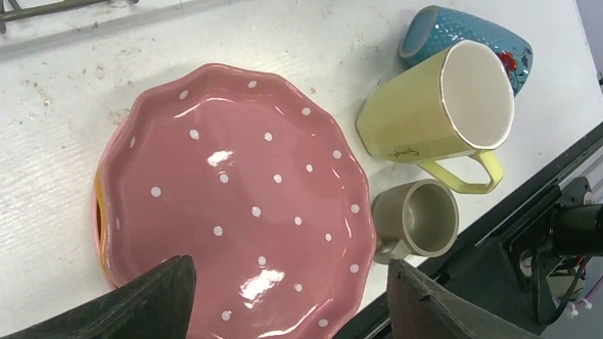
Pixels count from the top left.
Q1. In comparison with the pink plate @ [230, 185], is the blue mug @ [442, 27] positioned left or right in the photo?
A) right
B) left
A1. A) right

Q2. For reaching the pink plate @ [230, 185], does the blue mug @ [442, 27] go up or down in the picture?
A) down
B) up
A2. A) down

